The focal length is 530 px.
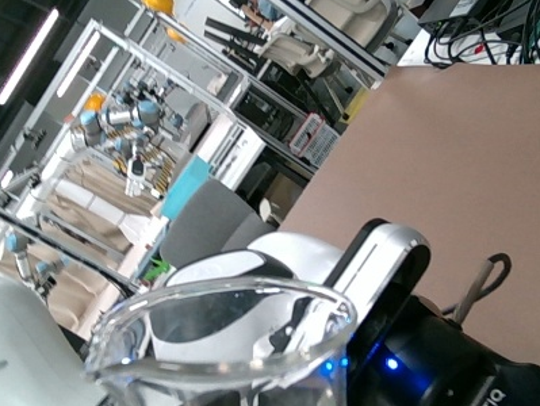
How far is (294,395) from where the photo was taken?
3.97 inches

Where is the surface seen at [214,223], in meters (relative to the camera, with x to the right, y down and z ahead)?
(-0.247, 0.094, 2.365)

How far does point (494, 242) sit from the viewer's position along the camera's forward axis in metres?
0.61

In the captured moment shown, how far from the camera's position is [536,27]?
742 mm

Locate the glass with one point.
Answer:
(223, 398)

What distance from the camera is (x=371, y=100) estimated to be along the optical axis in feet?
4.22

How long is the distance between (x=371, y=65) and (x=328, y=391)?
1260mm

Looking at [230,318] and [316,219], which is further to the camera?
[316,219]

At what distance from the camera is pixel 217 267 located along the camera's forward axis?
27.6 centimetres

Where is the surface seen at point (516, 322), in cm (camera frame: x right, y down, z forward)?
(24.8, 12.1, 51.7)

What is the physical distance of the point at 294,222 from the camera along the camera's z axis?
129.1cm

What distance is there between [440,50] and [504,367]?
92.3cm

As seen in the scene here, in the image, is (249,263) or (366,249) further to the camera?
(249,263)

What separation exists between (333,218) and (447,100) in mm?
327

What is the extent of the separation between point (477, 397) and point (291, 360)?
0.17m

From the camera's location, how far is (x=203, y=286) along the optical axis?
0.14m

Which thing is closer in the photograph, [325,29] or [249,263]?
[249,263]

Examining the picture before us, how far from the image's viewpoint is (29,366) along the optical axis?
1.139 ft
